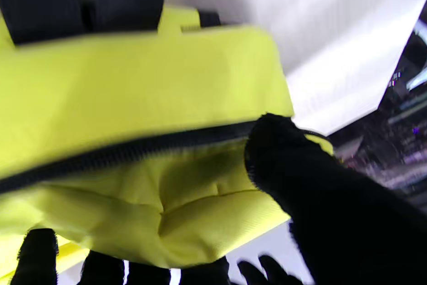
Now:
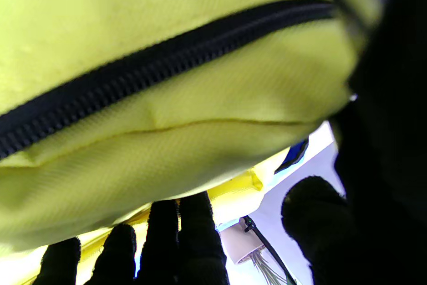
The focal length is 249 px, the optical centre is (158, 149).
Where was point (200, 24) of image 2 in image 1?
[231, 116]
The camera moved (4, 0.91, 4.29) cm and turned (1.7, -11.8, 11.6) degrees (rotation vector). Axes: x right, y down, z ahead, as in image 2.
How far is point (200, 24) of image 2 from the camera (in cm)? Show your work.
Match in image 1: (231, 116)
Lens distortion: small
With the camera's turn undone = (231, 116) rotated by (-1.7, 11.8, -11.6) degrees = (282, 100)
Disparity in x = 282 - 200 = 82 px
Pixels from centre = 282 - 158 = 124 px
Depth = (focal length * move right - pixels from centre * move ahead) / disparity = (249 * 4 - 124 * 4.29) / 82 = (996 - 531.96) / 82 = 464.04 / 82 = 5.7 cm
